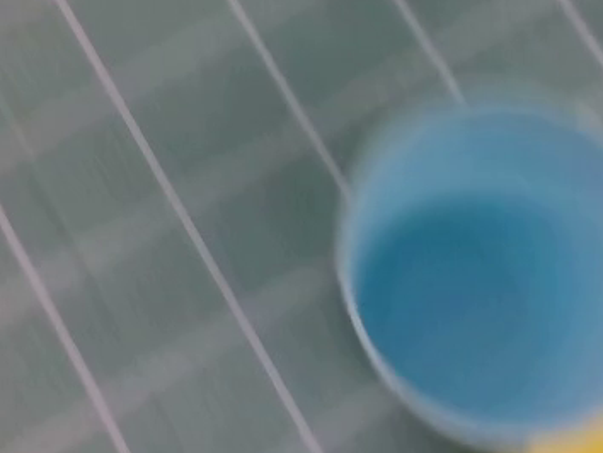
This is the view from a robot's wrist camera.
| point (123, 441) depth estimate | 321 mm. |
| point (399, 244) distance to camera | 323 mm. |
| Euclidean point (321, 414)–point (305, 430) | 7 mm. |
| point (321, 414) distance to camera | 324 mm. |
| measured distance point (123, 441) to point (399, 244) | 103 mm. |
| point (254, 63) camera range | 351 mm. |
